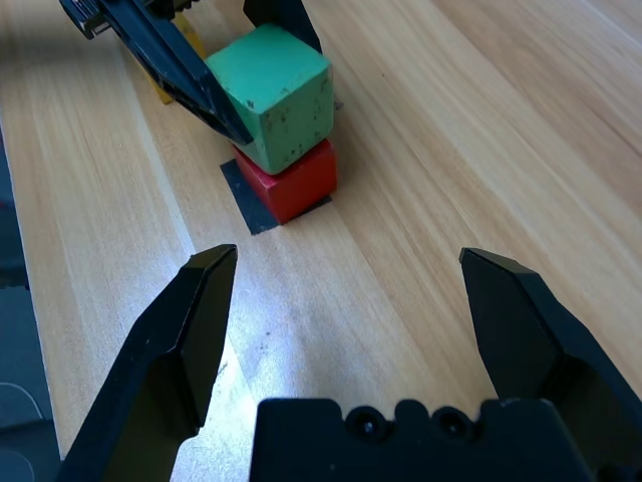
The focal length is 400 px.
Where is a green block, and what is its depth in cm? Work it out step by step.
Pixel: (275, 77)
Endpoints: (243, 37), (309, 147)
Size in pixels = √((309 − 243)² + (147 − 37)²) = 128 px
Actual size ≈ 5.6 cm
Depth = focal length × actual size / size in pixels = 400 × 5.6 / 128 = 17.5 cm
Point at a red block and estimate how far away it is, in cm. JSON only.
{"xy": [291, 191], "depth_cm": 20.2}
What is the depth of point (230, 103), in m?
0.161
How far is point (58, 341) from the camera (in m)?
0.203
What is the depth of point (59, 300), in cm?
21.2
